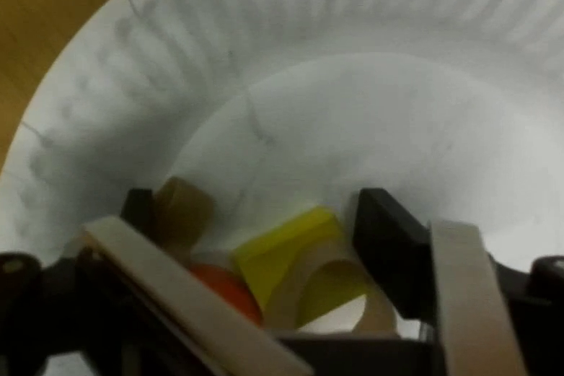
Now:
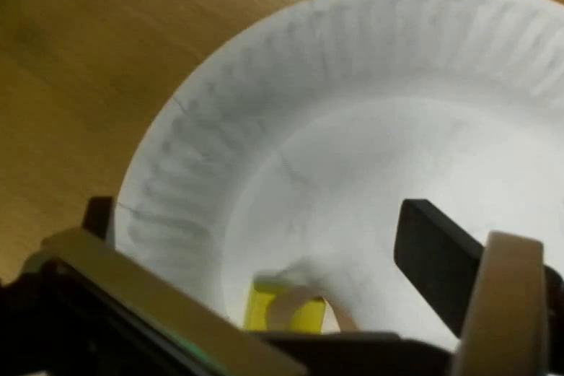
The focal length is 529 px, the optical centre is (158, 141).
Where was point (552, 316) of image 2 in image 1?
on the gripper
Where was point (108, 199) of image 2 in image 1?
on the gripper
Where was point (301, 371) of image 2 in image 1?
on the gripper
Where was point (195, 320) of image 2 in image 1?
on the gripper
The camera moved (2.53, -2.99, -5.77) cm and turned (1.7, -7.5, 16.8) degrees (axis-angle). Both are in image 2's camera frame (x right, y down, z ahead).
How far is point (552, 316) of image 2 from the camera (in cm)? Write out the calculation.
Same point in image 1: it moves with the camera, so can't triangulate
Depth ~ 9.2 cm
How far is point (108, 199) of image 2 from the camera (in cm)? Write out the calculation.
Same point in image 1: it moves with the camera, so can't triangulate
Depth ~ 15.0 cm
